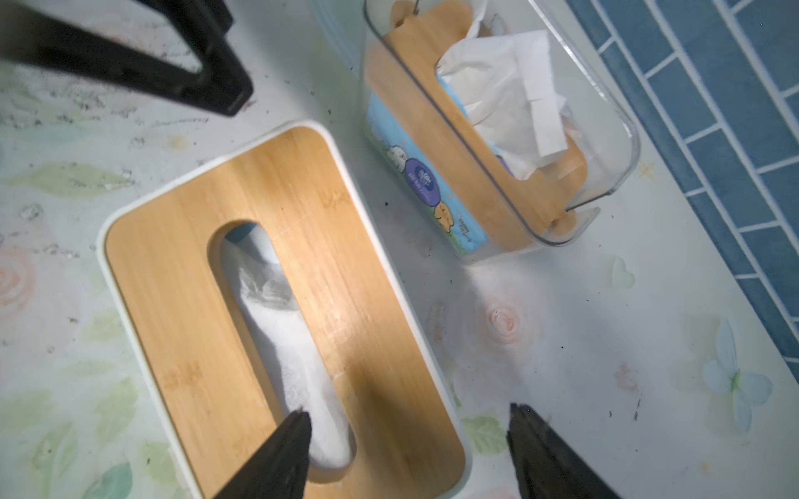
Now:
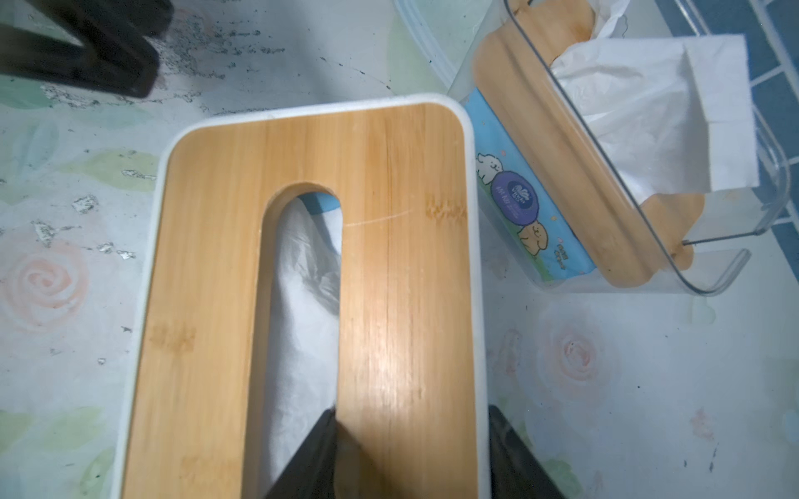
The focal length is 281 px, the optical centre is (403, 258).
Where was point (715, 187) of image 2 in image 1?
[543, 153]
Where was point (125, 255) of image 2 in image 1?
[69, 254]
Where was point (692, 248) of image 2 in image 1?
[573, 213]
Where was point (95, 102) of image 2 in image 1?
[38, 123]
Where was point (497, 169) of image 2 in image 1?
[404, 157]
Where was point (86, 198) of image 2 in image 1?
[32, 207]
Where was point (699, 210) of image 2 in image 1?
[581, 180]
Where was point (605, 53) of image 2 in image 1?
[467, 51]
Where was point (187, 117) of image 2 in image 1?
[124, 132]
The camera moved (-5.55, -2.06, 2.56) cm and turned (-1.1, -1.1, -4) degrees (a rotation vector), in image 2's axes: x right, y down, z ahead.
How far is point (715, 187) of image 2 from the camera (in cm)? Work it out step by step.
In image 1: (543, 153)
Lens distortion: small
With the camera's turn undone = (543, 153) rotated by (1.1, 1.1, 4) degrees = (558, 156)
Disparity in x = 558 − 715 = -157 px
Pixels from centre = 558 − 403 = 155 px
Depth = (focal length × move right − pixels from centre × move ahead) ÷ disparity = (281 × (-5.55) − 155 × 2.56) ÷ (-157) = (-1559.55 − 396.8) ÷ (-157) = -1956.35 ÷ (-157) = 12.5 cm
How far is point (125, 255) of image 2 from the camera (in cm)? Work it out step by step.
In image 1: (69, 254)
Lens distortion: small
With the camera's turn undone = (69, 254) rotated by (1.1, 1.1, 4) degrees = (83, 226)
Disparity in x = 83 − 125 = -42 px
Pixels from centre = 83 − 403 = -320 px
Depth = (focal length × move right − pixels from centre × move ahead) ÷ disparity = (281 × (-5.55) − (-320) × 2.56) ÷ (-42) = (-1559.55 − (-819.2)) ÷ (-42) = -740.35 ÷ (-42) = 17.6 cm
